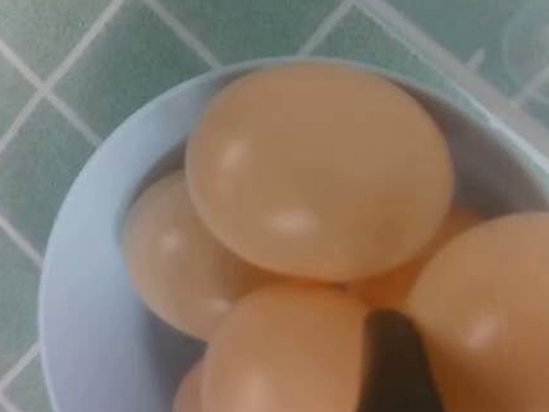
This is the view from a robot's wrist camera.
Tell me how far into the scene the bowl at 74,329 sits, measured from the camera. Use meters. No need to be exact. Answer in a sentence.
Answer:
The camera is separated from the bowl at 74,329 by 0.18 m.
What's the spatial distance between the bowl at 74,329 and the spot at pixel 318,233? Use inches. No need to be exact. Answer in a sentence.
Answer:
The real-world distance between the bowl at 74,329 and the spot at pixel 318,233 is approximately 3 in.
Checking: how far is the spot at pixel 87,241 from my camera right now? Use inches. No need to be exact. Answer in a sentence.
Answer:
The z-distance from the camera to the spot at pixel 87,241 is 7 in.
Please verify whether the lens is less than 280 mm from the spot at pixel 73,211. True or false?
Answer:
True
